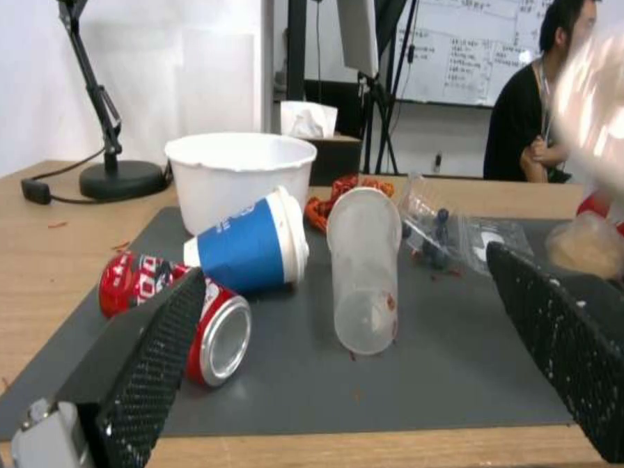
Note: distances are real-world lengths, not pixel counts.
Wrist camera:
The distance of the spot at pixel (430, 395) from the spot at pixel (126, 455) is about 25.2 centimeters.
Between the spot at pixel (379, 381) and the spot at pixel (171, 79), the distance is 69.7 centimeters.
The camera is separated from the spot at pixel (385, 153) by 287.0 centimeters.
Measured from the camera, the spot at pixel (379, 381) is 28.8 centimeters away.
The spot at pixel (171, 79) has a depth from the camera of 76.0 centimeters.
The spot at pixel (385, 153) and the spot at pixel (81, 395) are 292.8 centimeters apart.
